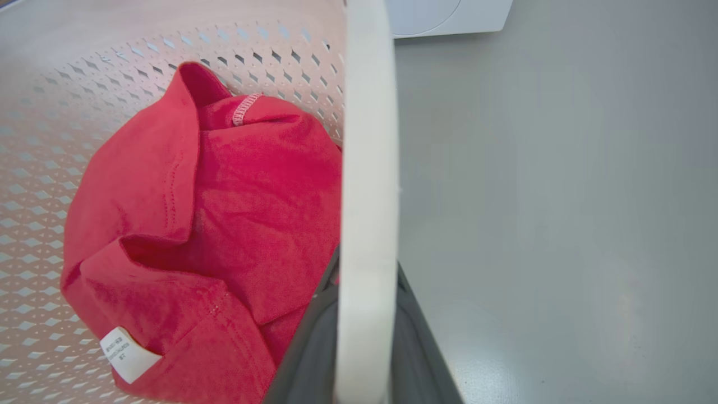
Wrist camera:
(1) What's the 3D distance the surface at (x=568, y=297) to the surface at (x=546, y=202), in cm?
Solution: Estimated: 6.5 centimeters.
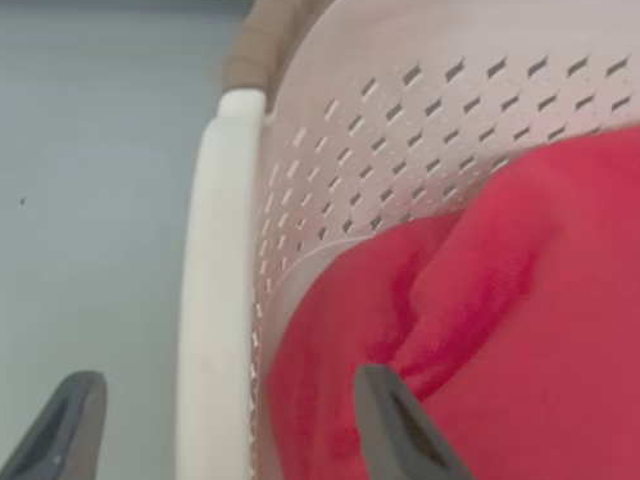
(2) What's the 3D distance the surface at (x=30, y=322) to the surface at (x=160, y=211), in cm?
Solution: Estimated: 7.3 centimeters.
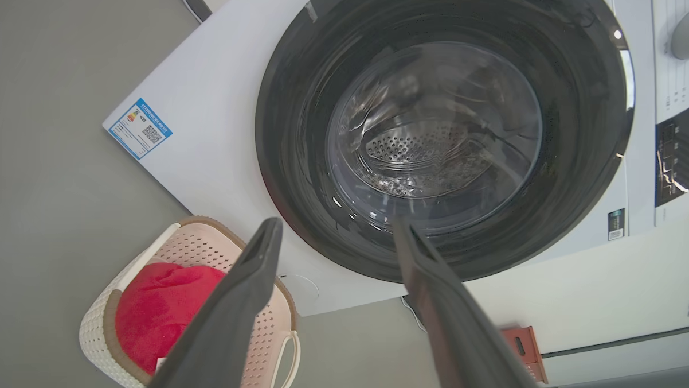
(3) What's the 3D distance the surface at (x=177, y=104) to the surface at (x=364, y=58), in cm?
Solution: Estimated: 30.6 centimeters.
